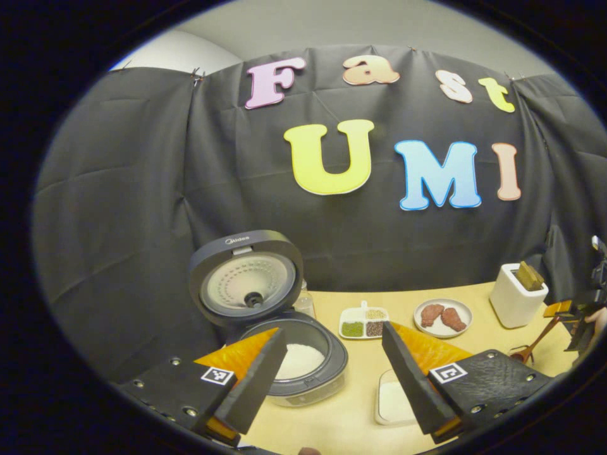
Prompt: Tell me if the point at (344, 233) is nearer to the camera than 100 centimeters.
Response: Yep

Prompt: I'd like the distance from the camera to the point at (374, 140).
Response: The photo places the point at (374, 140) at a depth of 73.3 centimeters.

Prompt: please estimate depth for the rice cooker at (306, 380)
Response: By my estimate, the rice cooker at (306, 380) is 27.6 centimeters from the camera.

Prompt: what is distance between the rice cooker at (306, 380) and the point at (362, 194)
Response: Straight-line distance, the rice cooker at (306, 380) to the point at (362, 194): 75.0 centimeters.

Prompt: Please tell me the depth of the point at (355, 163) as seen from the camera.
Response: The range from the camera to the point at (355, 163) is 76.4 centimeters.

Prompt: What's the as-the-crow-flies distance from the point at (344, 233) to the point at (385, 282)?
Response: The segment joining the point at (344, 233) and the point at (385, 282) has a length of 33.3 centimeters.

